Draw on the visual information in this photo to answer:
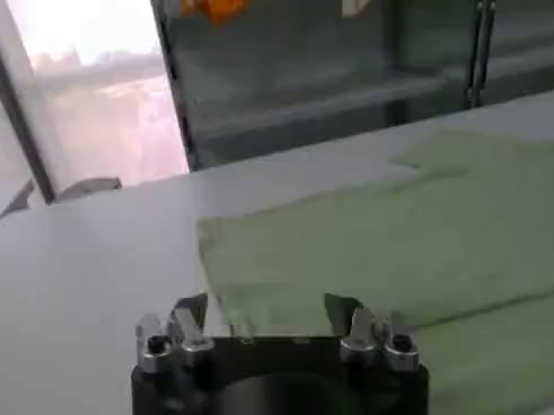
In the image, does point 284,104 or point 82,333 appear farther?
point 284,104

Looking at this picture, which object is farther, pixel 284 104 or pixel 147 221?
pixel 284 104

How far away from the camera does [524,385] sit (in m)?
0.254

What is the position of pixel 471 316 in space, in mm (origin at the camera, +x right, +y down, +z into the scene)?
(156, 88, 313)

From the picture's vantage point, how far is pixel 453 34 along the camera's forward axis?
1.615 m

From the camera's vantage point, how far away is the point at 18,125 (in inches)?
59.54

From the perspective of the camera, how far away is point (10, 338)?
1.106 ft

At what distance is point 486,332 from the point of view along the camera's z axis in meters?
0.295

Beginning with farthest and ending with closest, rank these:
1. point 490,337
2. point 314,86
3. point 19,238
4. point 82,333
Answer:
point 314,86, point 19,238, point 82,333, point 490,337

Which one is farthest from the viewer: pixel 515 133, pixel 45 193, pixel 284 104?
pixel 45 193

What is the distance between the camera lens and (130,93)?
5.136 ft

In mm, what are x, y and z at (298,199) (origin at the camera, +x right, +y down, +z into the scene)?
(29, -12, 531)

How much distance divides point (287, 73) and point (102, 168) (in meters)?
0.945

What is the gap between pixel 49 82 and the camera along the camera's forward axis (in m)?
1.487

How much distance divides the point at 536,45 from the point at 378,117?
68.3 centimetres

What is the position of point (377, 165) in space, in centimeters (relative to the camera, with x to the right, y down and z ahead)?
(15.6, -6.7, 60.3)

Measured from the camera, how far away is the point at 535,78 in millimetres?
1828

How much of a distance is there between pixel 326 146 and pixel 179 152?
3.816ft

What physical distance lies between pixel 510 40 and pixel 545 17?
0.617 ft

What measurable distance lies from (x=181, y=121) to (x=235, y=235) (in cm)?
68.6

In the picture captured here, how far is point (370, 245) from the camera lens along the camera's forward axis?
41.2 centimetres

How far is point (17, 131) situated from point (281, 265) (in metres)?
1.644

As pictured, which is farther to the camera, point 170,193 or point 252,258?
point 170,193
